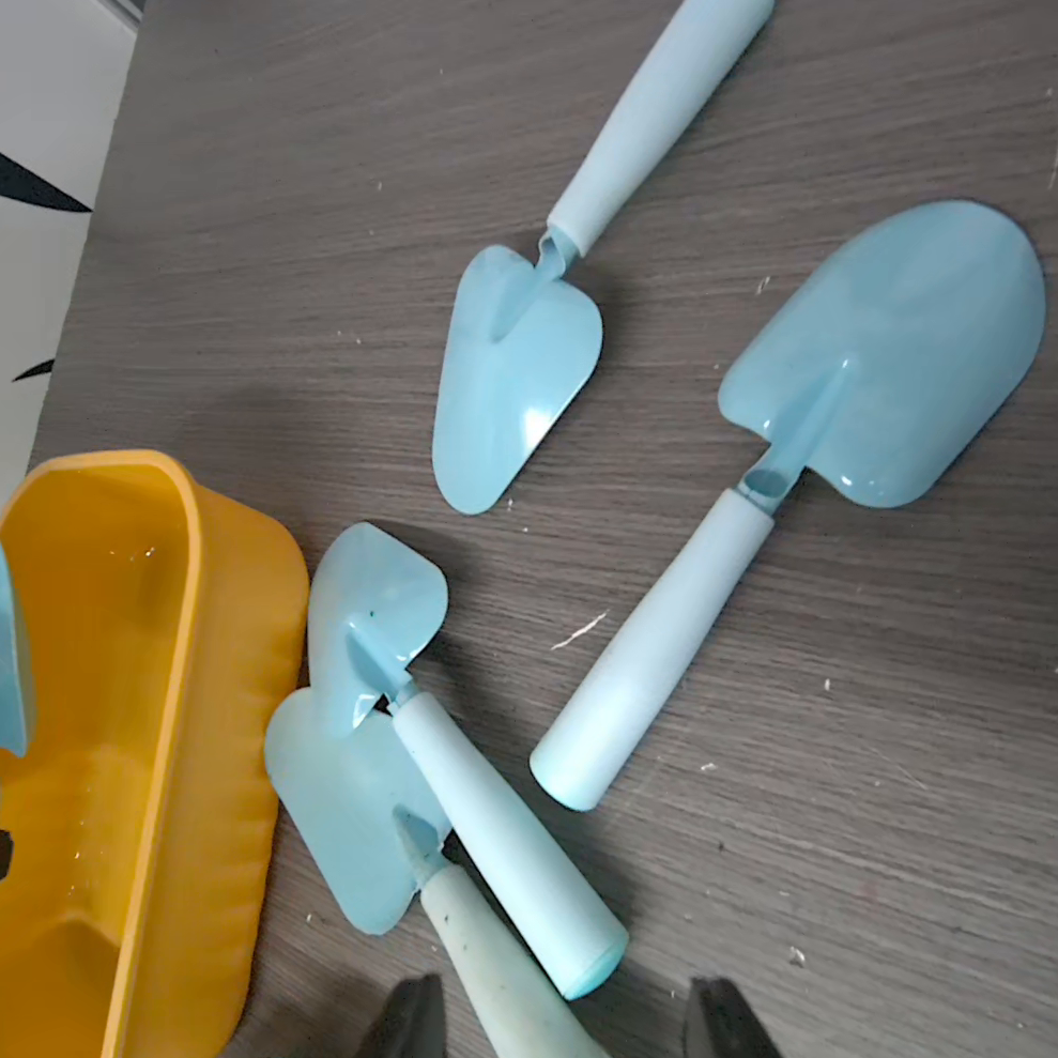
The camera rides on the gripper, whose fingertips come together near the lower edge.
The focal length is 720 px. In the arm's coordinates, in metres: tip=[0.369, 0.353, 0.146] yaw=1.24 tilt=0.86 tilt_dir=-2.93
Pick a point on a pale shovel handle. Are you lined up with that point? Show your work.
Pale shovel handle: at (567, 924)
Where the gripper would land, going straight down: (580, 1012)
Offset right in the image ≈ -0.065 m
Offset up in the image ≈ -0.008 m, ignoring height (the point only appears above the landing spot because of the viewpoint)
Image right, in the arm's axes = (cos(yaw), sin(yaw)) = (cos(1.24), sin(1.24)) = (0.325, 0.946)
Image up, in the arm's axes = (-sin(yaw), cos(yaw)) = (-0.946, 0.325)
Move = offset right × image right + offset up × image up = -0.065 × (0.325, 0.946) + (-0.008) × (-0.946, 0.325) = (-0.014, -0.064) m
Target = tip + move = (0.369, 0.353) + (-0.014, -0.064) = (0.355, 0.289) m
Length of the move = √((-0.014)² + (-0.064)²) = 0.066 m
Lined up (within 0.02 m)? 0.066 ≥ 0.02, so no
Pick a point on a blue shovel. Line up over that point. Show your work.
Blue shovel: at (888, 358)
Where the gripper would land, going straight down: (580, 1012)
Offset right in the image ≈ 0.036 m
Offset up in the image ≈ 0.133 m
Image right, in the arm's axes = (cos(yaw), sin(yaw)) = (cos(1.24), sin(1.24)) = (0.325, 0.946)
Image up, in the arm's axes = (-sin(yaw), cos(yaw)) = (-0.946, 0.325)
Move = offset right × image right + offset up × image up = 0.036 × (0.325, 0.946) + 0.133 × (-0.946, 0.325) = (-0.114, 0.077) m
Target = tip + move = (0.369, 0.353) + (-0.114, 0.077) = (0.255, 0.430) m
Length of the move = √((-0.114)² + 0.077²) = 0.138 m
Lined up before moving (within 0.02 m)? 0.138 ≥ 0.02, so no
